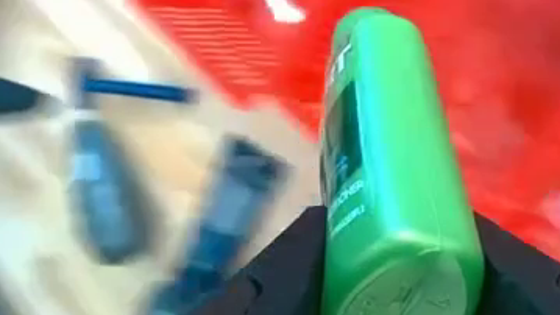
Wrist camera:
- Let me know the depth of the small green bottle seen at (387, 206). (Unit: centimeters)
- 7.8cm
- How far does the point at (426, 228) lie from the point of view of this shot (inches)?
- 2.9in
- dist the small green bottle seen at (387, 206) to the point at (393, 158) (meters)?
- 0.011m
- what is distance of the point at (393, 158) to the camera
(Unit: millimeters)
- 86mm
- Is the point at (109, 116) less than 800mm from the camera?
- Yes
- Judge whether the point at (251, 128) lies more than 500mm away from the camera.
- No
